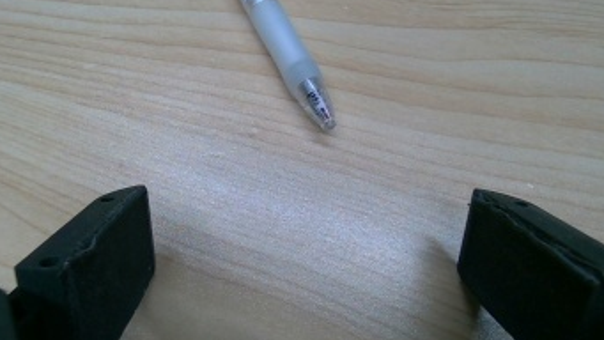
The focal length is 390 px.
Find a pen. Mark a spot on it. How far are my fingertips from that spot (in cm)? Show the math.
Where the fingertips would meet: at (304, 218), depth ≈ 11.2 cm
Pen: at (298, 71), depth ≈ 12.1 cm
Ahead = object depth - fingertip depth = 12.1 - 11.2 = 0.9 cm
Right of the fingertips ≈ -0.1 cm
Down from the fingertips ≈ -4.6 cm
Distance = √(ahead² + right² + down²) = √(0.9² + (-0.1)² + (-4.6)²) = 4.7 cm
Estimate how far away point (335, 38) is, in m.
0.140
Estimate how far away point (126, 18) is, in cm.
14.5
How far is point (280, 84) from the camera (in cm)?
13.0
